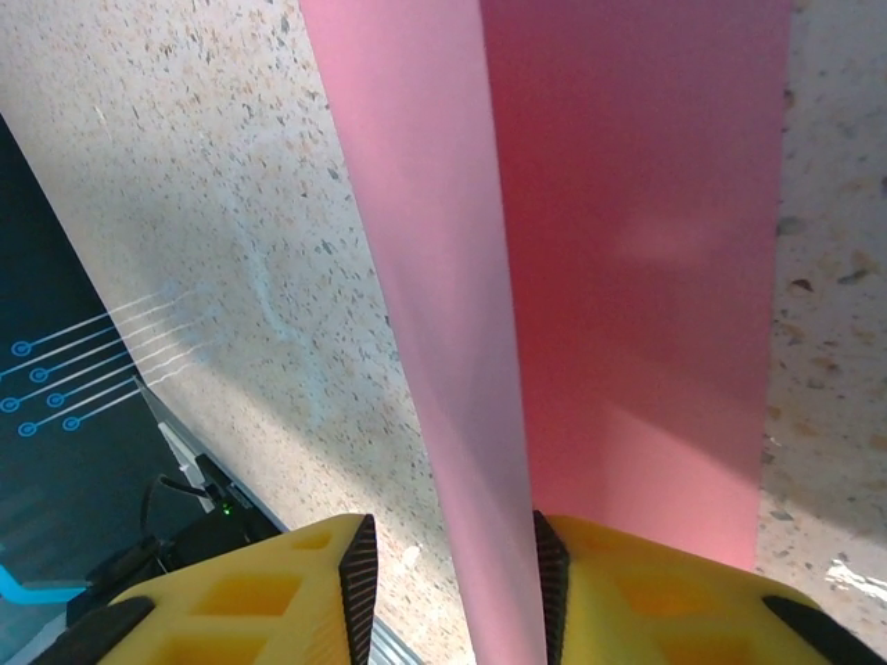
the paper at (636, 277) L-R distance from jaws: 29 millimetres right
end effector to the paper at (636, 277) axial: 15 millimetres
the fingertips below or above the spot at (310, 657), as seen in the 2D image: above
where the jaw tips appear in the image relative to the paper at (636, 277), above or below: below
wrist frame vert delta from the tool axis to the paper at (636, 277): 42 millimetres up
